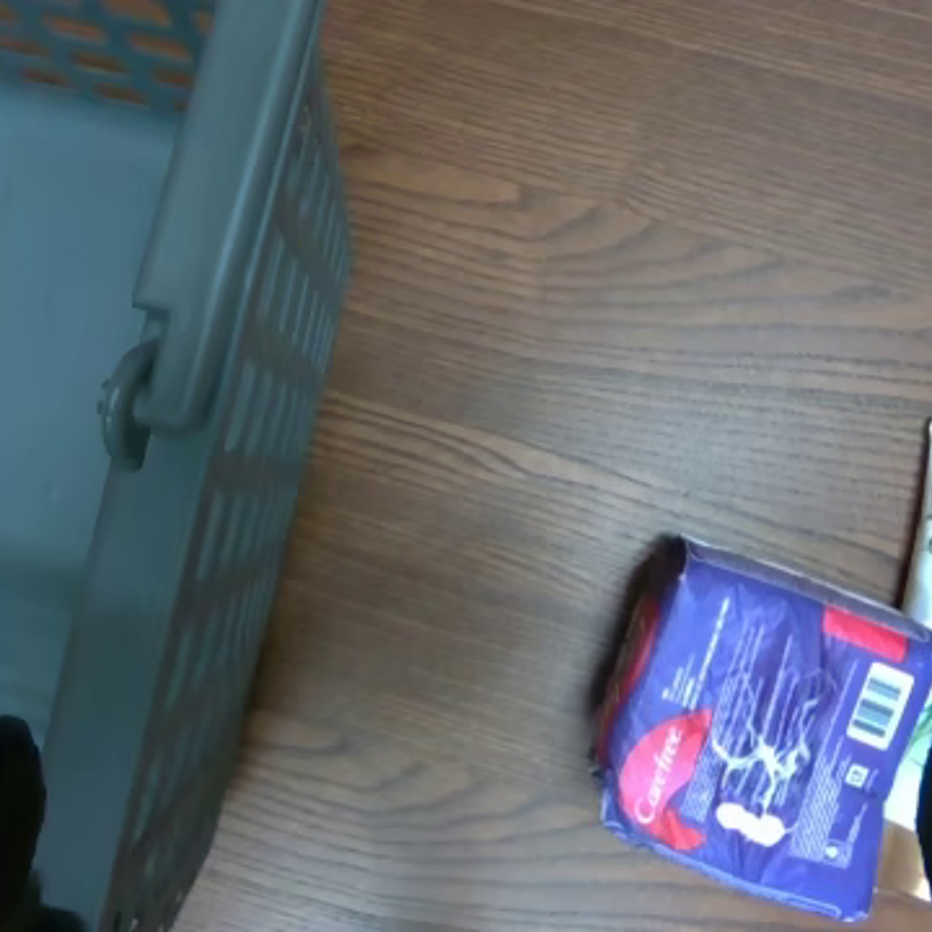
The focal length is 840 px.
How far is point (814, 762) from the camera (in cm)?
34.6
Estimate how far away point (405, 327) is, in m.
0.418
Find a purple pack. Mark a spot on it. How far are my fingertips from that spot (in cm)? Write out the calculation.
Where the fingertips would meet: at (459, 767), depth ~ 9.5 cm
Purple pack: at (777, 671), depth ~ 34.7 cm
Forward = object depth - fingertip depth = 34.7 - 9.5 = 25.2 cm
Right of the fingertips ~ 12.9 cm
Down from the fingertips ~ 5.0 cm
Distance = sqrt(forward**2 + right**2 + down**2) = sqrt(25.2**2 + 12.9**2 + 5.0**2) = 28.7 cm
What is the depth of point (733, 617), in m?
0.352
